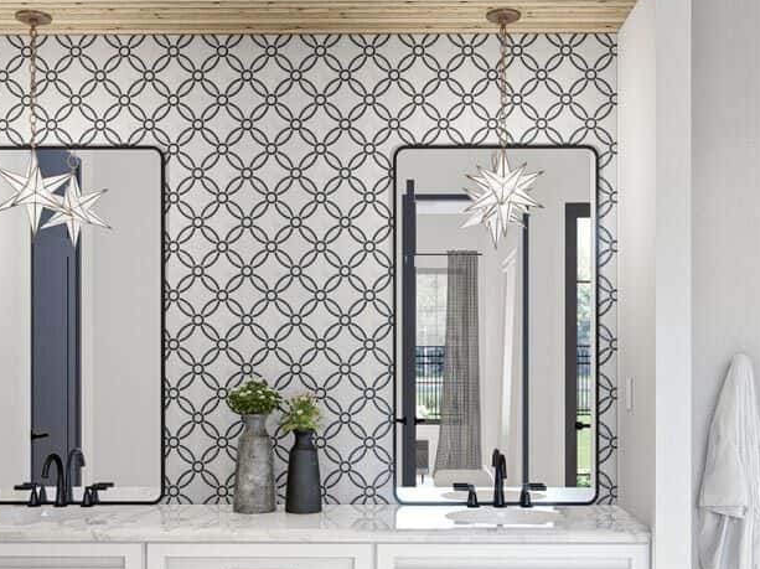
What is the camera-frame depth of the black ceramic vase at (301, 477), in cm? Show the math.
Opposite edges: (304, 429), (303, 514)
Real size across the view ≈ 28.1 cm
Size in the image = √((304 - 303)² + (514 - 429)²) = 85 px
Focal length ≈ 1020 px
Depth = focal length × real size / size in the image = 1020 × 28.1 / 85 = 337.2 cm
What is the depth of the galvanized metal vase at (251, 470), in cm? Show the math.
Opposite edges: (254, 414), (254, 514)
Real size across the view ≈ 33.2 cm
Size in the image = 514 - 414 = 100 px
Depth = focal length × real size / size in the image = 1020 × 33.2 / 100 = 338.6 cm
